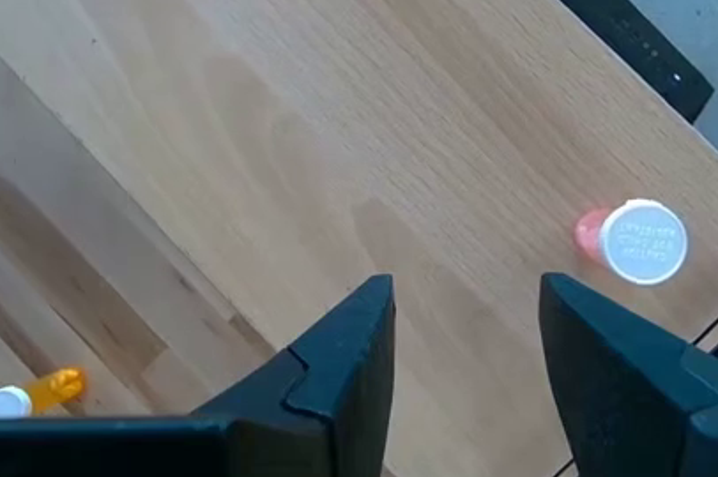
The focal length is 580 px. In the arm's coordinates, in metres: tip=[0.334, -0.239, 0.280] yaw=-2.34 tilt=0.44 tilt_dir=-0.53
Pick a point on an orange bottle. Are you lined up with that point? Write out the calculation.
Orange bottle: at (15, 401)
Spot straight below the gripper: (481, 264)
Gap right in the picture ≈ -0.289 m
Gap up in the picture ≈ -0.093 m
Picture right, in the arm's axes = (cos(yaw), sin(yaw)) = (cos(-2.34), sin(-2.34)) = (-0.696, -0.718)
Picture up, in the arm's axes = (-sin(yaw), cos(yaw)) = (0.718, -0.696)
Move = gap right × picture right + gap up × picture up = -0.289 × (-0.696, -0.718) + (-0.093) × (0.718, -0.696) = (0.134, 0.272) m
Goal = tip + move = (0.334, -0.239) + (0.134, 0.272) = (0.468, 0.033) m
Length of the move = √(0.134² + 0.272²) = 0.303 m
Lined up (within 0.02 m)? 0.303 ≥ 0.02, so no
